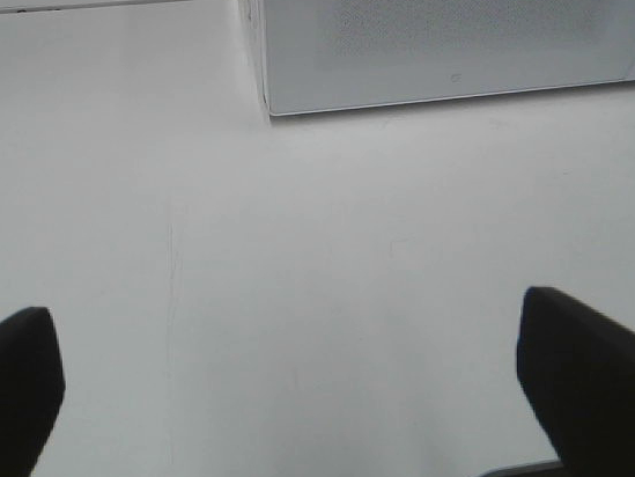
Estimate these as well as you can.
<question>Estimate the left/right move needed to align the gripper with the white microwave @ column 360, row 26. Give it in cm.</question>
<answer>Right: 6 cm</answer>
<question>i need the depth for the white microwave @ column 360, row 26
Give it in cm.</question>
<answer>45 cm</answer>
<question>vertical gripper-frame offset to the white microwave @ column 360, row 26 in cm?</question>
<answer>Up: 4 cm</answer>
